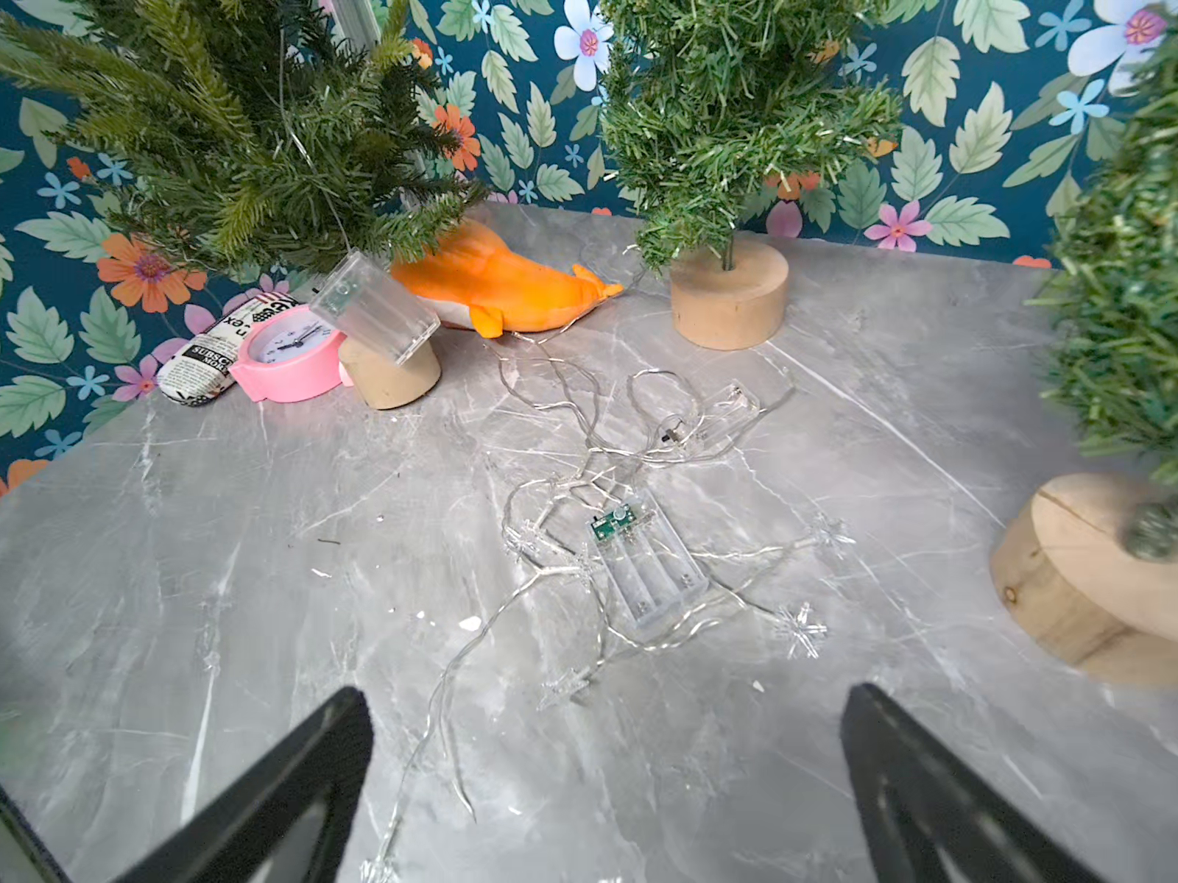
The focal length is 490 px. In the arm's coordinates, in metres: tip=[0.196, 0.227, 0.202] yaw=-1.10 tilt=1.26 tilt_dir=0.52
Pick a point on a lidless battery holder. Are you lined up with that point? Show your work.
Lidless battery holder: at (656, 575)
Where the gripper would land if lowered straight down: (658, 862)
Error right in the picture ≈ 0.011 m
Error up in the picture ≈ 0.136 m
Picture right, in the arm's axes = (cos(yaw), sin(yaw)) = (cos(-1.10), sin(-1.10)) = (0.454, -0.891)
Picture up, in the arm's axes = (-sin(yaw), cos(yaw)) = (0.891, 0.454)
Move = error right × picture right + error up × picture up = 0.011 × (0.454, -0.891) + 0.136 × (0.891, 0.454) = (0.126, 0.052) m
Goal = tip + move = (0.196, 0.227) + (0.126, 0.052) = (0.322, 0.279) m
Length of the move = √(0.126² + 0.052²) = 0.136 m
Lined up (within 0.02 m)? 0.136 ≥ 0.02, so no
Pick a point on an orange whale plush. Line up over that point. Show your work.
Orange whale plush: at (494, 292)
Where the gripper would land if lowered straight down: (658, 862)
Error right in the picture ≈ -0.118 m
Error up in the picture ≈ 0.389 m
Picture right, in the arm's axes = (cos(yaw), sin(yaw)) = (cos(-1.10), sin(-1.10)) = (0.454, -0.891)
Picture up, in the arm's axes = (-sin(yaw), cos(yaw)) = (0.891, 0.454)
Move = error right × picture right + error up × picture up = -0.118 × (0.454, -0.891) + 0.389 × (0.891, 0.454) = (0.293, 0.282) m
Goal = tip + move = (0.196, 0.227) + (0.293, 0.282) = (0.489, 0.509) m
Length of the move = √(0.293² + 0.282²) = 0.407 m
Already lined up (within 0.02 m)? 0.407 ≥ 0.02, so no
